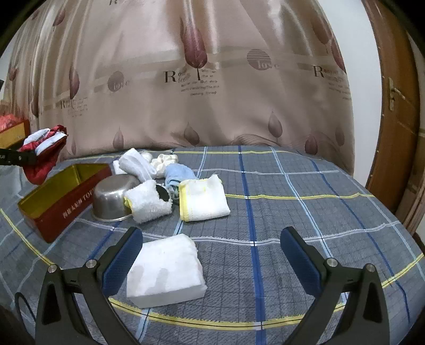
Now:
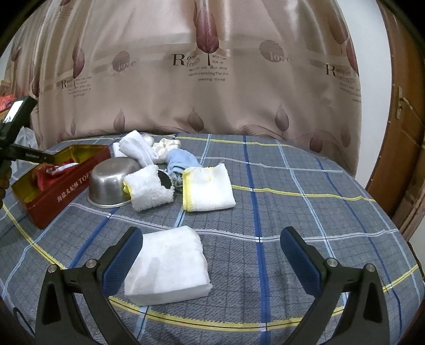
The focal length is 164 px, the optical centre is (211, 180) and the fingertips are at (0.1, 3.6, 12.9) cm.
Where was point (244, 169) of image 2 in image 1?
[240, 178]
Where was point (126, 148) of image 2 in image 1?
[126, 165]
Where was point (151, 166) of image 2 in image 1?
[149, 181]
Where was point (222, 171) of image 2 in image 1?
[216, 182]
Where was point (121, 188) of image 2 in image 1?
[122, 203]
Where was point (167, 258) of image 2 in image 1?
[165, 262]
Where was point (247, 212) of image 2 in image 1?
[242, 218]
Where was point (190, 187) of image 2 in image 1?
[186, 199]
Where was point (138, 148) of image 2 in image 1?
[137, 165]
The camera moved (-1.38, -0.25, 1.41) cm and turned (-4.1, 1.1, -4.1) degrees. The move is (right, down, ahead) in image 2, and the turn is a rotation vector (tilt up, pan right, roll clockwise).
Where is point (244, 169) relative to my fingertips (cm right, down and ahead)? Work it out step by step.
Match in image 1: (240, 178)
Lens distortion: small
With the camera's turn undone = (240, 178) rotated by (4.1, -1.1, 4.1) degrees = (237, 168)
Shift in x = 237 − 244 = -7 px, too small to triangulate
Depth by eye ≈ 34.9 cm
Right of the camera ≈ 7.2 cm
Down from the camera ≈ -2.4 cm
From the fingertips = (right, down, depth) − fingertips = (7.2, -2.4, 34.9) − (0.1, 3.6, 12.9) = (7.1, -6.0, 22.0) cm
Would the fingertips close on that exact spot? no
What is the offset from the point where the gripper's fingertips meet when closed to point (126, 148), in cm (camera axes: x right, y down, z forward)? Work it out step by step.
Match in image 1: (126, 165)
Lens distortion: too large to triangulate
Depth by eye ≈ 26.9 cm
Right of the camera ≈ -15.6 cm
Down from the camera ≈ -5.9 cm
From the fingertips = (right, down, depth) − fingertips = (-15.6, -5.9, 26.9) − (0.1, 3.6, 12.9) = (-15.7, -9.5, 14.0) cm
Would the fingertips close on that exact spot? no
